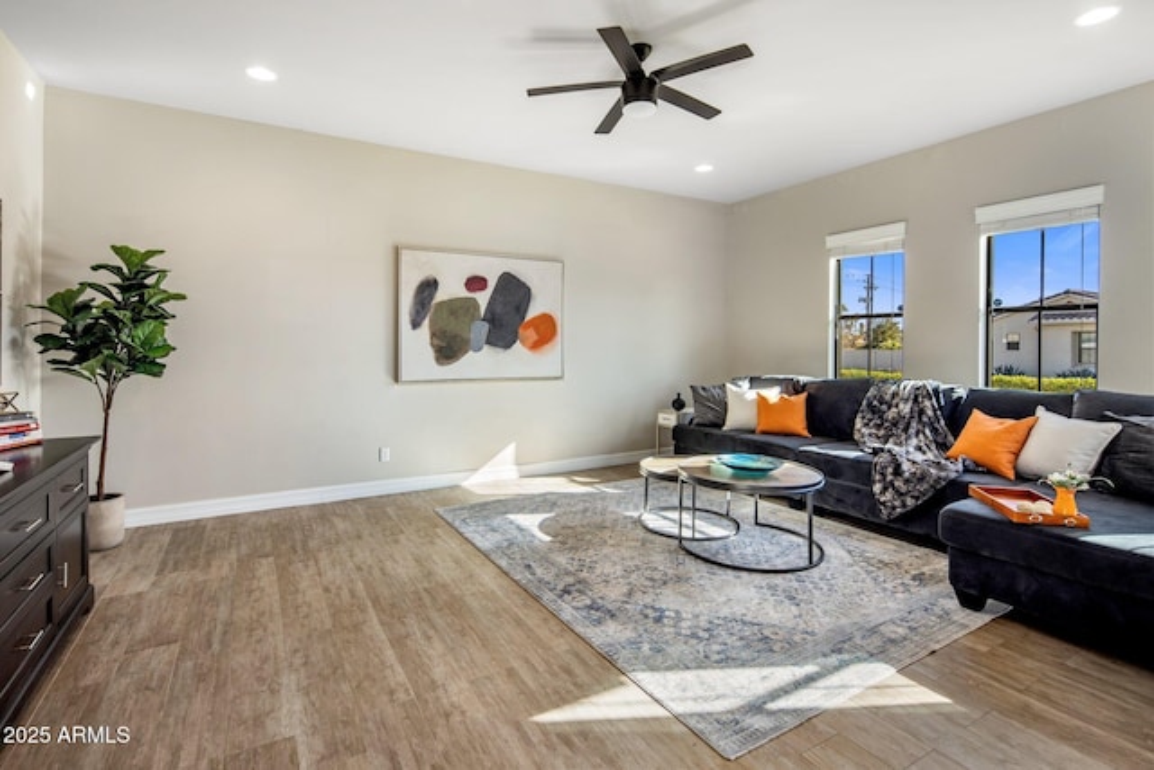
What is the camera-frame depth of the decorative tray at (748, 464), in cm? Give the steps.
Opposite edges: (716, 459), (781, 465)
True size across the line of sight ≈ 38.0 cm
Apparent size = sqrt((781 - 716)^2 + (465 - 459)^2) = 65 px
Focal length ≈ 570 px
Distance = focal length * true size / apparent size = 570 * 38.0 / 65 = 333.2 cm
